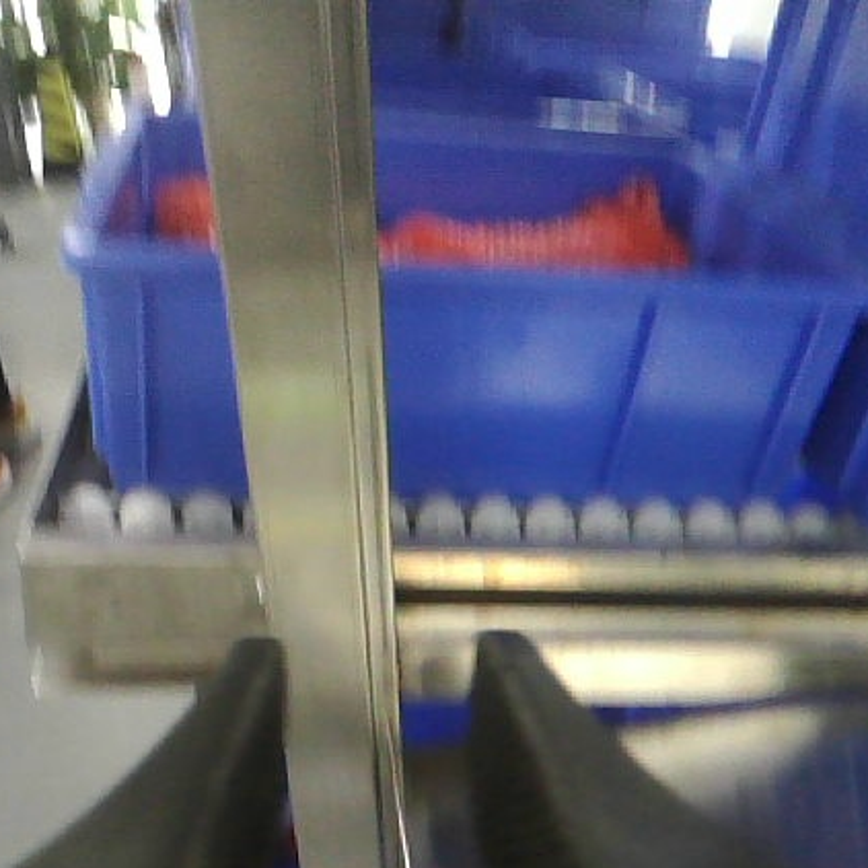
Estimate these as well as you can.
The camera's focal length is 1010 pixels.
The forward offset of the steel post near 293,309 from the gripper's fingertips along the gripper's axis is 12.5 inches.
Lining my fingers up with the steel post near 293,309 takes a sideways move of 1.3 inches to the left.
